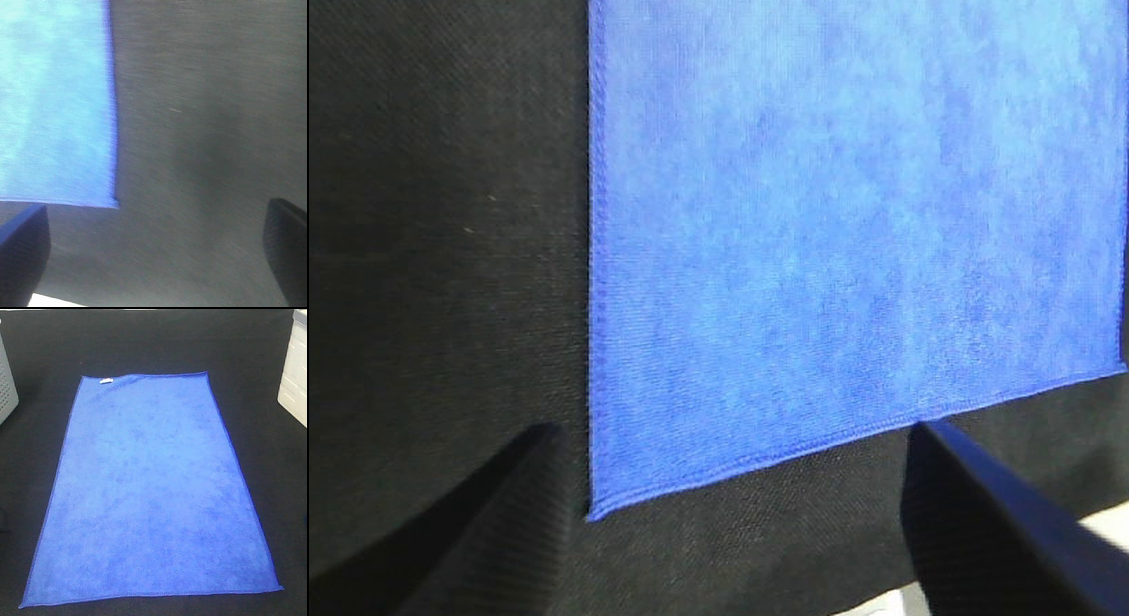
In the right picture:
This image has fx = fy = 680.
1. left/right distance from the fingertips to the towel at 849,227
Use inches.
1.9 in to the right
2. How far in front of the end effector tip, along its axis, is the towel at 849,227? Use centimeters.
16.6 cm
